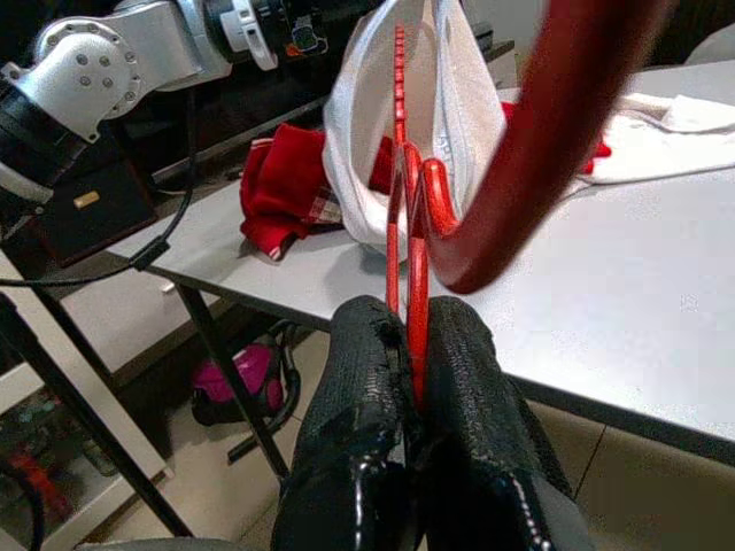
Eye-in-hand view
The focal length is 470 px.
sensor-to-red bar @ (416, 288) distance (cm) = 9
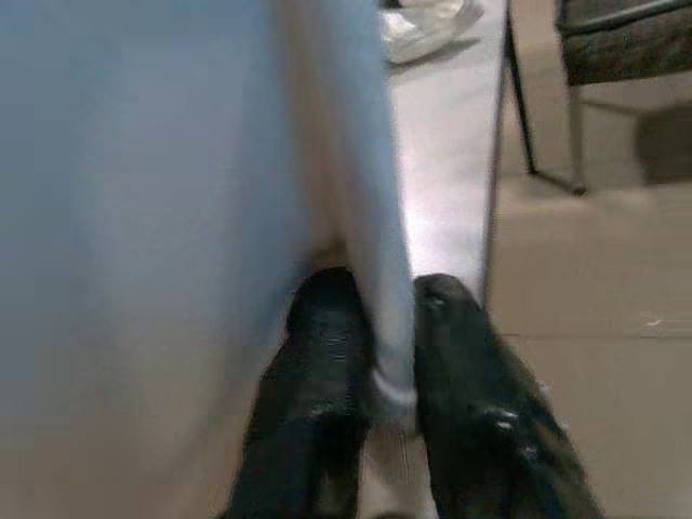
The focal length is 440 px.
sensor-to-white fabric @ (378, 271) distance (cm) = 7
